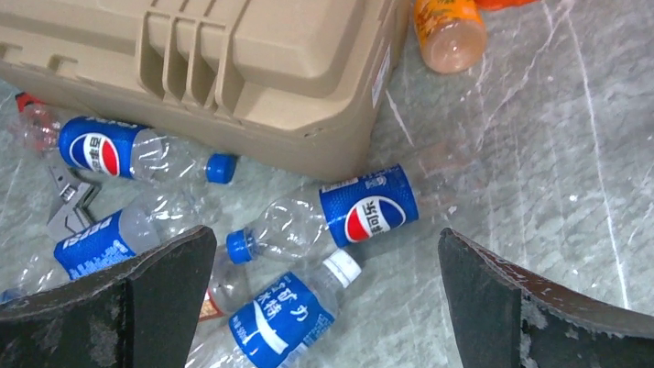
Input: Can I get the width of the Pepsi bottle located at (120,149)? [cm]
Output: 5.4
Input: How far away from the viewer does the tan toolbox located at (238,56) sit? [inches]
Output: 8.3
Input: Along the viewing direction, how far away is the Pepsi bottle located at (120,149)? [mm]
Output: 388
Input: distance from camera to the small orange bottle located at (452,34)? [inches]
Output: 14.6
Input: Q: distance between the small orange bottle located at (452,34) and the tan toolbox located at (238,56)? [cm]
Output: 23.7
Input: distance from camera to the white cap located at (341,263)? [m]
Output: 0.346
